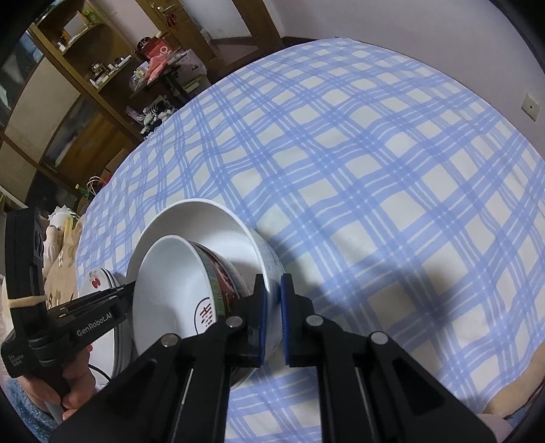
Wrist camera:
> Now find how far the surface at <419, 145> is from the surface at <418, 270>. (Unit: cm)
12.5 cm
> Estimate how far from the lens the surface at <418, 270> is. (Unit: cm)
12.6 cm
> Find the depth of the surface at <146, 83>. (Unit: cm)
84.2 cm
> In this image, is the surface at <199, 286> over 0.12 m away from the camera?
Yes
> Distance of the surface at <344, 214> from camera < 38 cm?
Yes
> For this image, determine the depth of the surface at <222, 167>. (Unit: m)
0.245 m
